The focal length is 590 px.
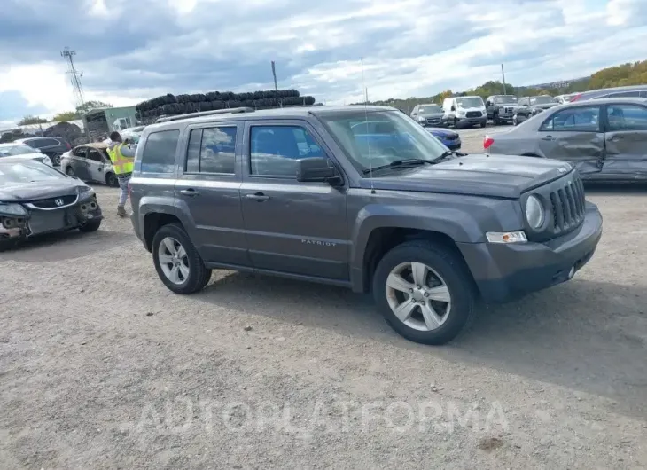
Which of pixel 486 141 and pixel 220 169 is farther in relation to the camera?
pixel 486 141

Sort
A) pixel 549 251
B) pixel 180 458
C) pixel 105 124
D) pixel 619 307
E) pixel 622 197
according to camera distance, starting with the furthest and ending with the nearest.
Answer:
pixel 105 124, pixel 622 197, pixel 619 307, pixel 549 251, pixel 180 458

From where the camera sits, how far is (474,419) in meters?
3.46

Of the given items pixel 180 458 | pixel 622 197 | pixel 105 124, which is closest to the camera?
pixel 180 458

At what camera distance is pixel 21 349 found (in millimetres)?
5258

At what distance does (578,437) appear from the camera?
3205mm

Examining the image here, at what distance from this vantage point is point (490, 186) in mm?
4102

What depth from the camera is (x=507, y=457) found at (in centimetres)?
309

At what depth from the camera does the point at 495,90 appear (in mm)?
53500

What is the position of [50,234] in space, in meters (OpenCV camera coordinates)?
(-5.08, -0.01, 10.92)

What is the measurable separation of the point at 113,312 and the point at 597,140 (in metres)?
7.57

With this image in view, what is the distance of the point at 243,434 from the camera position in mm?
3547

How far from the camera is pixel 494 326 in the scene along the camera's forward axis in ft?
15.5

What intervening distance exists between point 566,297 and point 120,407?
3.72 meters

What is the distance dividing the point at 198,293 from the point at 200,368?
6.28 ft

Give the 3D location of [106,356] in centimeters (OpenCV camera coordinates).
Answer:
(-181, 102, 490)

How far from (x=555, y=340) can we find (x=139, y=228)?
14.4 feet

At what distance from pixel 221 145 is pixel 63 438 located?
2916mm

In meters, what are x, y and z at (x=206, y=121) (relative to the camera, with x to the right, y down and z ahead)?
(-1.14, -1.10, 5.73)

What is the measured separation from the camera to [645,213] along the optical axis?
7855 millimetres

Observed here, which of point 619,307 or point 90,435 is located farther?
point 619,307

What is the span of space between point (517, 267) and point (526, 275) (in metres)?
0.11

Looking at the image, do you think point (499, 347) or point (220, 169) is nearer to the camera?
point (499, 347)
